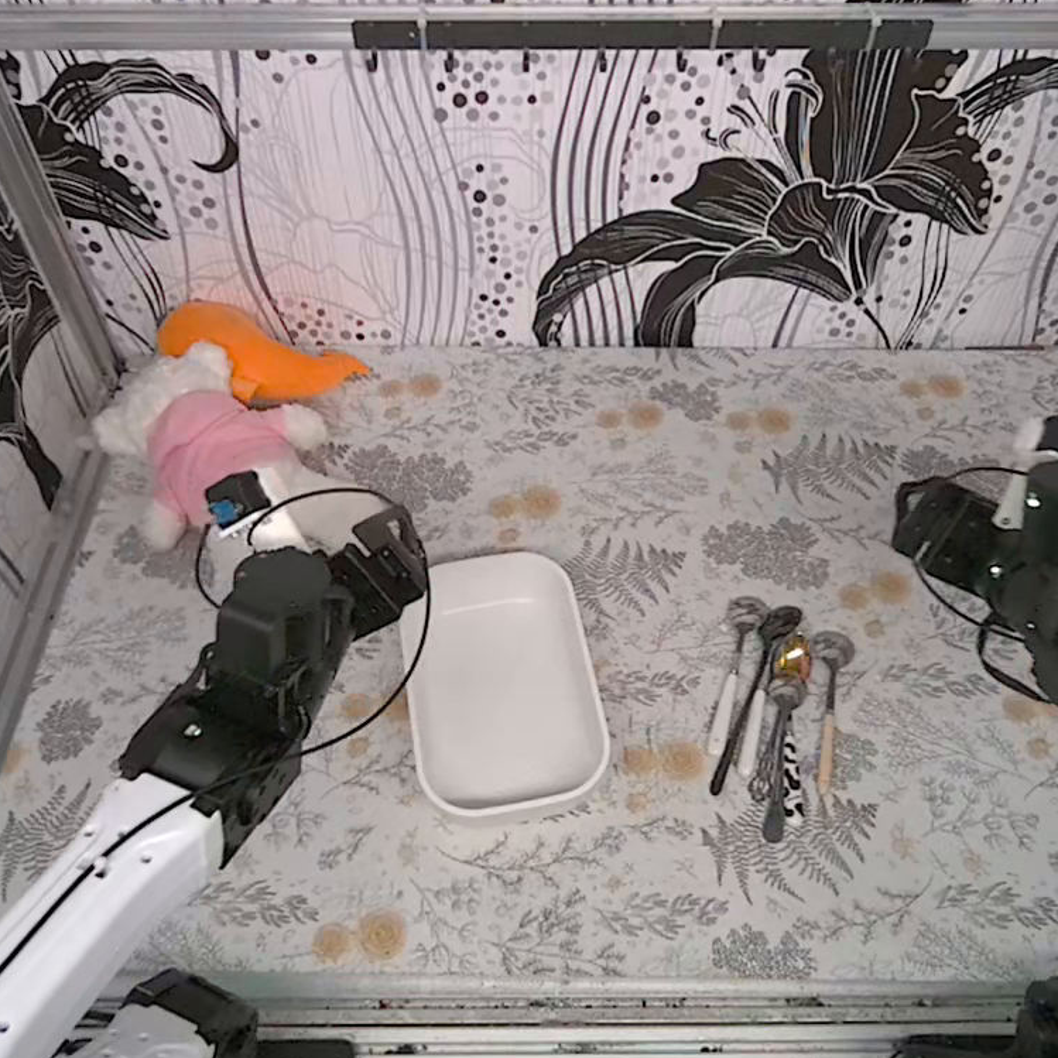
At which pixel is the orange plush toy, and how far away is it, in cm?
(262, 365), 117.4 cm
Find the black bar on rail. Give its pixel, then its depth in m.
(411, 34), 0.927 m
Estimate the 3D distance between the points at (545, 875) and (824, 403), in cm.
62.0
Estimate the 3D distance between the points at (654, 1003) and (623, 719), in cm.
23.2
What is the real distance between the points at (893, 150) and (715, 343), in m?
0.307
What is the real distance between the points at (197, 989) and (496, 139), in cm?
79.1
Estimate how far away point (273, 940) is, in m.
0.830
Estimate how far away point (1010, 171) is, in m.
1.087
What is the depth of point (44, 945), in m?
0.470
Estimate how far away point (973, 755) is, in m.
0.922
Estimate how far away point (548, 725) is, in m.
0.940
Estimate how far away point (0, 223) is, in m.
1.057
